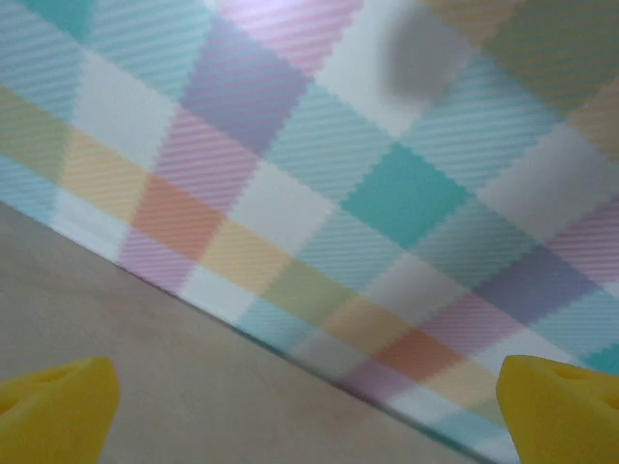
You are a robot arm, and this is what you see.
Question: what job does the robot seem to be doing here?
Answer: can't tell from this view

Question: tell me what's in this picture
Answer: a pastel plaid sheet or piece of material lies against a plain tan surface, with yellow gripper fingers poking in at the lower left and right.

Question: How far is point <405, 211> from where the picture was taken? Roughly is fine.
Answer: 14in.

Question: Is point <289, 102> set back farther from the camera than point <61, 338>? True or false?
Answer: False.

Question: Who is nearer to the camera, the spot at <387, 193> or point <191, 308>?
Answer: The spot at <387, 193>.

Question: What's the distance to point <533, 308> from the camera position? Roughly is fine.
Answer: 16in.

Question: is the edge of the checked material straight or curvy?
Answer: its edge looks mostly straight.

